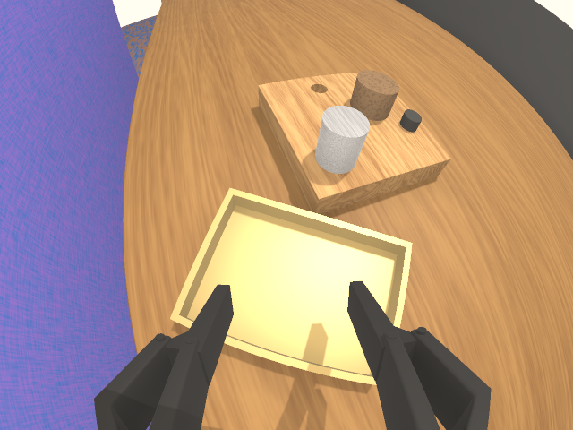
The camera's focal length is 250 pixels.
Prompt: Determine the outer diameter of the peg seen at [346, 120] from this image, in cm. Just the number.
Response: 4.2

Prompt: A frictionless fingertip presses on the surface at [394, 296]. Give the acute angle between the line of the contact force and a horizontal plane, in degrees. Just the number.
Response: 2

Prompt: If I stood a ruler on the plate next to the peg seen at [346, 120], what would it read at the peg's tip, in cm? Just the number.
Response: 4.9

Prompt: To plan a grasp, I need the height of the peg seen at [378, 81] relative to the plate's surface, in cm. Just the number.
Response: 4.0

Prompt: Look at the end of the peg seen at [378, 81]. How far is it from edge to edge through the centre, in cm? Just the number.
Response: 5.2

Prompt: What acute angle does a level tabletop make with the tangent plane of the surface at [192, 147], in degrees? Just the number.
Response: 0

